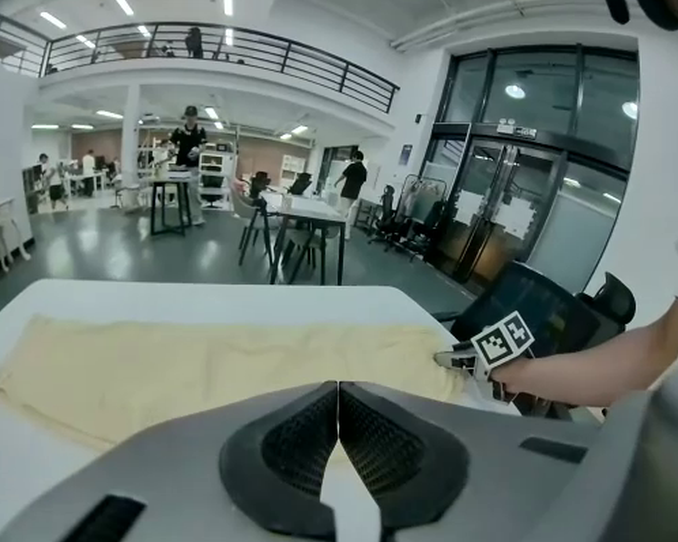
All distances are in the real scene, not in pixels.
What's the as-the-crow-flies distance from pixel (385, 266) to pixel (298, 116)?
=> Approx. 4.35 meters
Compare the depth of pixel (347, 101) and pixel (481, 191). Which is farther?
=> Pixel (347, 101)
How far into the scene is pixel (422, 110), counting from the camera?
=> Approx. 3.55 meters
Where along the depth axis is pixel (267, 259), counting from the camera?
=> Approx. 2.39 meters
